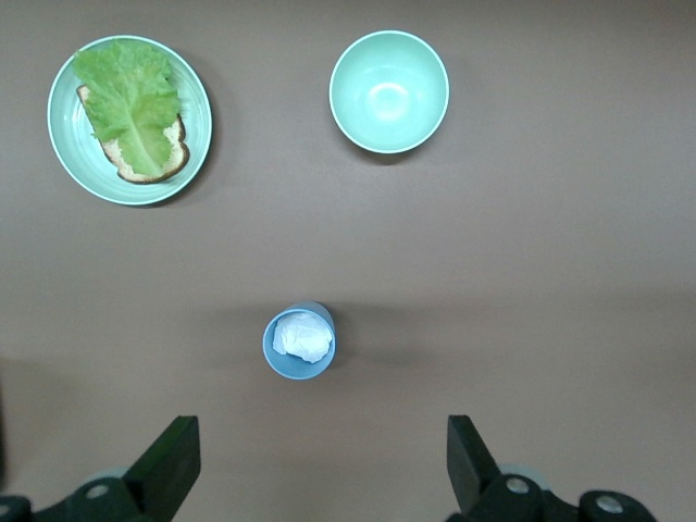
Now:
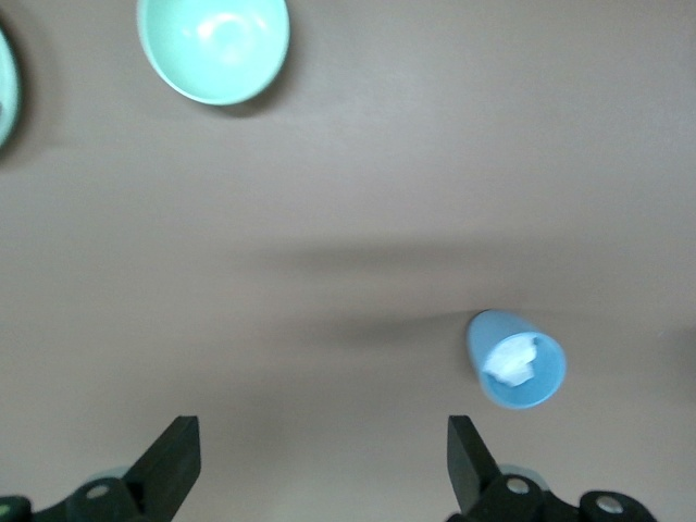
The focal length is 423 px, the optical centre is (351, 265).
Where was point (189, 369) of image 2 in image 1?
[322, 386]
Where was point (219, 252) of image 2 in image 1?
[360, 280]
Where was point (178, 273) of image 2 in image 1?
[322, 297]
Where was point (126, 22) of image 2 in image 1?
[301, 87]
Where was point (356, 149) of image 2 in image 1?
[485, 194]
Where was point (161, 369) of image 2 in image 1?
[296, 386]
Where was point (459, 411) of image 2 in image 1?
[566, 430]
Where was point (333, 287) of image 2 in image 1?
[459, 313]
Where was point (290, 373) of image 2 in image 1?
[415, 392]
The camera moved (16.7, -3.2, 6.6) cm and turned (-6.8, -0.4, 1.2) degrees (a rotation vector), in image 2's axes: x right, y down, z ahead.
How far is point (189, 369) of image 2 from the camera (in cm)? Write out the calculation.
Same point in image 1: (322, 386)
Lens distortion: small
Without the rotation = (322, 386) rotated by (6.8, 0.4, -1.2) degrees = (328, 334)
Shift in x = 328 - 189 = 139 px
Pixels from centre = 328 - 351 = -23 px
Depth = (focal length * move right - pixels from centre * move ahead) / shift = (423 * 16.7 - (-23) * 6.6) / 139 = (7064.1 - (-151.8)) / 139 = 7215.9 / 139 = 51.9 cm
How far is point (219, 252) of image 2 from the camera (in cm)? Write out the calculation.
Same point in image 1: (360, 280)
Lens distortion: small
Without the rotation = (360, 280) rotated by (6.8, 0.4, -1.2) degrees = (363, 229)
Shift in x = 363 - 219 = 144 px
Pixels from centre = 363 - 351 = 12 px
Depth = (focal length * move right - pixels from centre * move ahead) / shift = (423 * 16.7 - 12 * 6.6) / 144 = (7064.1 - 79.2) / 144 = 6984.9 / 144 = 48.5 cm
